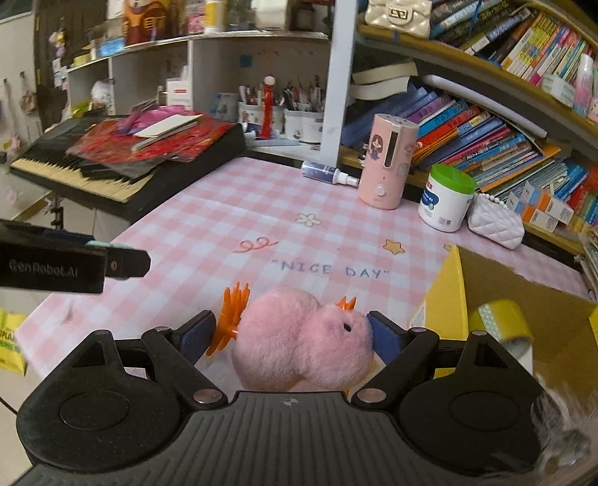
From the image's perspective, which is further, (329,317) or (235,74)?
(235,74)

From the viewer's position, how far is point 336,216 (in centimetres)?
45.4

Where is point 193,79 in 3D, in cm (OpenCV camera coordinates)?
(-25.7, -45.8, 62.8)

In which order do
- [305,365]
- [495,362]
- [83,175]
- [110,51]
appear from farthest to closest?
[110,51] → [83,175] → [305,365] → [495,362]

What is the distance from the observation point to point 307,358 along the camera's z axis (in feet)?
0.345

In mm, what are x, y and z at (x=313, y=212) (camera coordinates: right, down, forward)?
(42, -58, 457)

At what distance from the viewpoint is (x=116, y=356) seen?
0.066 meters

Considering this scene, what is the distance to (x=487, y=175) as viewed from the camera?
501 millimetres

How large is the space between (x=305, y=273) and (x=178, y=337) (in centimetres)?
25.9

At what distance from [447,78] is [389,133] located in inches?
10.13

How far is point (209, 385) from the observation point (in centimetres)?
6.0

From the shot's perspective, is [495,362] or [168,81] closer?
[495,362]

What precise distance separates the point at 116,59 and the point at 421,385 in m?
1.117

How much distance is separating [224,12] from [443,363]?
2.618 feet

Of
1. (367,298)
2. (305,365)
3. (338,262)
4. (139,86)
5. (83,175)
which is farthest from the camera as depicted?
(139,86)

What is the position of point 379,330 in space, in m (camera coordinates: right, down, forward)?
(0.040, 0.035, 0.113)

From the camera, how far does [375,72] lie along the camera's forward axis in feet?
1.534

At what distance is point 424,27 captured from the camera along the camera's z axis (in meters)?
0.335

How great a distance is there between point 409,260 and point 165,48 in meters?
1.119

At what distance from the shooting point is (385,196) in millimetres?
470

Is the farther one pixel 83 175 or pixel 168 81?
pixel 168 81

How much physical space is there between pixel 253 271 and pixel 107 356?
278 millimetres

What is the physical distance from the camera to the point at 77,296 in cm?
27.6
